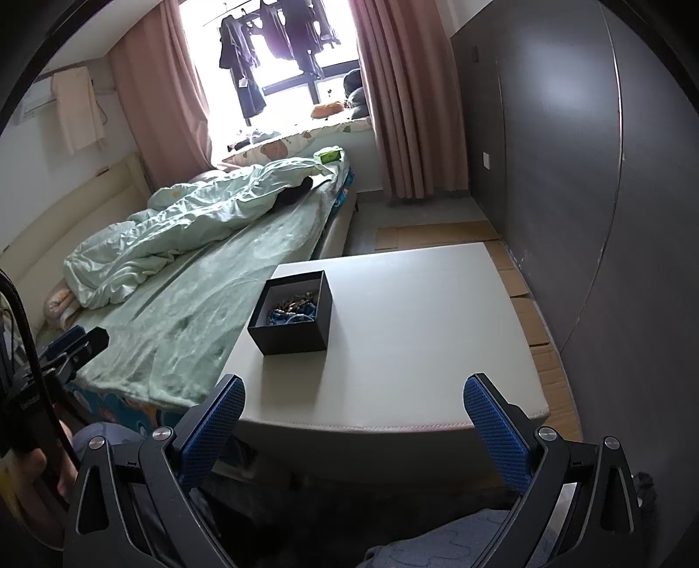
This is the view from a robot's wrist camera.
I'm trying to tell which is farther from the camera, the surface at (375,215) or the surface at (147,349).

The surface at (375,215) is further.

From the camera, how far is the surface at (367,182)? I need it in centimeters. Round it.

181 centimetres.

Let me check the distance from the surface at (147,349) to the surface at (505,426). I need it in centimeters. Round it.

approx 62 centimetres

Distance of the surface at (505,426) from the lens? I need it in centimeters. Round it.

Roughly 7 centimetres.

Find the distance between the surface at (148,449) and the camera. I need it in centimeters. Round it.

It's roughly 5 centimetres from the lens.

How far away from the viewer does the surface at (312,198) sit? I need it in centimeters. Round it.

It's 94 centimetres away.

Range to the surface at (439,256)? I need it in centimeters. Round it.

Looks like 47 centimetres.

